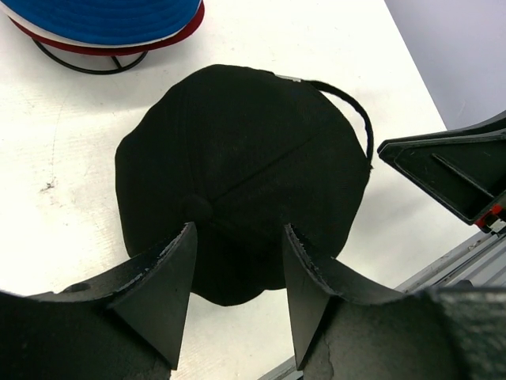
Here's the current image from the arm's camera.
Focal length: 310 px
Input: Sweeping the red brim seen at (194, 24) closer to the blue hat seen at (90, 21): fingers go on which side of the red brim seen at (194, 24), left or right, in the camera view? Answer in JSON.
Output: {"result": "right"}
Input: Would a person facing the camera see the black cap seen at (243, 153) to the right of the blue hat seen at (90, 21)? Answer in JSON.
Output: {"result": "no"}
Input: In 'the black cap seen at (243, 153) is ___ the camera than the red brim seen at (194, 24)', which phrase, farther from or closer to, would make the sentence right? Answer in JSON.
Output: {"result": "closer to"}
